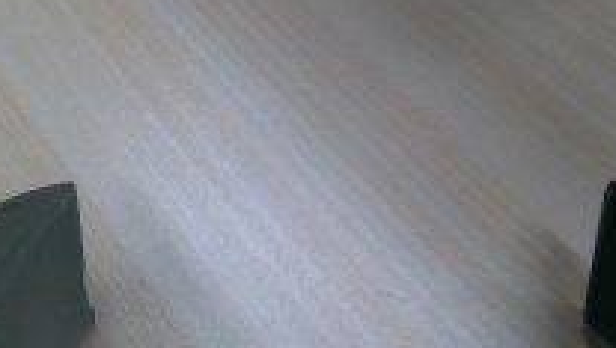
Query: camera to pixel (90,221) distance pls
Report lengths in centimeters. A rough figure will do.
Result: I'd estimate 11 centimeters.
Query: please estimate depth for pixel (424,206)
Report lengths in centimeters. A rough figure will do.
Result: The depth is 11 centimeters.
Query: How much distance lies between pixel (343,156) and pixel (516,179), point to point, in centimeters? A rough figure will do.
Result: Roughly 3 centimeters.
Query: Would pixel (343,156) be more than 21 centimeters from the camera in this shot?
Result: nope
